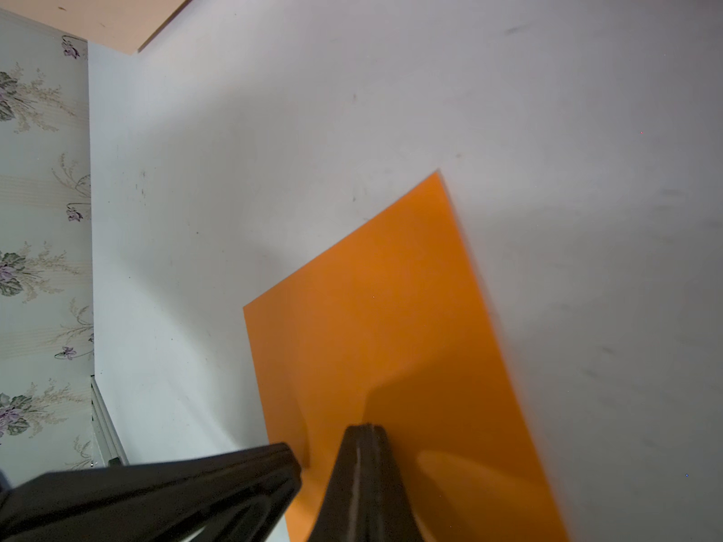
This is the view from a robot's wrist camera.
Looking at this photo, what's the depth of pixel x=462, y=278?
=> 7.4 cm
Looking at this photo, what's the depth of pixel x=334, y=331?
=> 10.4 cm
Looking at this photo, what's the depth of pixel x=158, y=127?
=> 22.0 cm
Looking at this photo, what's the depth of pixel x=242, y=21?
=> 13.7 cm
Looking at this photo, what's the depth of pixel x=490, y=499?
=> 7.3 cm
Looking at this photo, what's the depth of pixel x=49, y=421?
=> 51.2 cm
